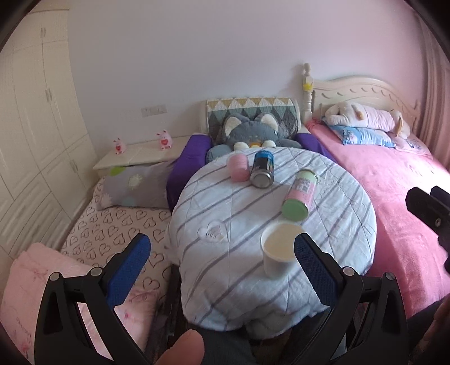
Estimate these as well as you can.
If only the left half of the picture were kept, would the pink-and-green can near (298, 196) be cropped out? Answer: Yes
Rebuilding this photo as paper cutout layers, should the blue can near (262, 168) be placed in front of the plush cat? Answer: Yes
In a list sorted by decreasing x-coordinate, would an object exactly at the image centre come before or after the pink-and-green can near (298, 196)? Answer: After
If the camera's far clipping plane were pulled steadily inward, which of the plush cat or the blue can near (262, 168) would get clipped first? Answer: The plush cat
